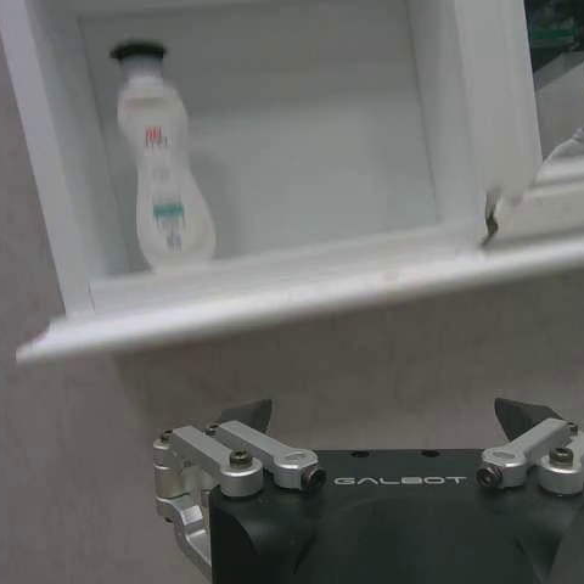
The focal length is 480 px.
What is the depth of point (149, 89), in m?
0.329
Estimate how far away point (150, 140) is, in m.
0.335
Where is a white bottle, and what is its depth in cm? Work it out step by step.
Location: (161, 159)
Endpoints: (139, 41), (181, 262)
Size in the image = √((181 − 139)² + (262 − 41)²) = 225 px
True size ≈ 15.4 cm
Distance from the camera = focal length × true size ÷ size in the image = 480 × 15.4 ÷ 225 = 32.9 cm
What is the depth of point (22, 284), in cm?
40.2
